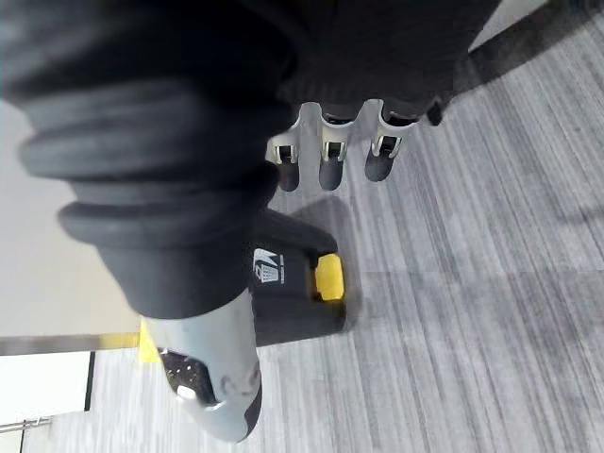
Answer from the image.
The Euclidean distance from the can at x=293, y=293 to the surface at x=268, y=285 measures 8.4 centimetres.
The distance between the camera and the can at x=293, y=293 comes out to 61.9 centimetres.
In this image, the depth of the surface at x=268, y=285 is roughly 55.8 centimetres.
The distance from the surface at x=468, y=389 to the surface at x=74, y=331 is 77.3 centimetres.
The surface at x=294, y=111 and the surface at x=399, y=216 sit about 67.6 centimetres from each other.
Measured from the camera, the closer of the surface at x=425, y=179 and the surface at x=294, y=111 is the surface at x=294, y=111.
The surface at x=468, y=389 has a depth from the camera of 53.5 centimetres.
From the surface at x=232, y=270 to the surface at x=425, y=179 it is 70.2 centimetres.
